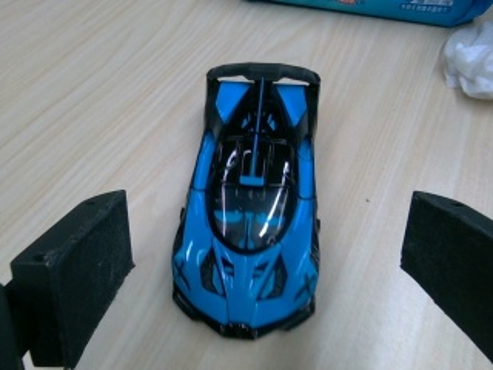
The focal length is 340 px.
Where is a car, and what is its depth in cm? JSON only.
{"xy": [245, 256], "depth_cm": 15.1}
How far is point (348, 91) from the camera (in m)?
0.236
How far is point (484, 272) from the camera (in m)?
0.070
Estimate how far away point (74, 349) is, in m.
0.069
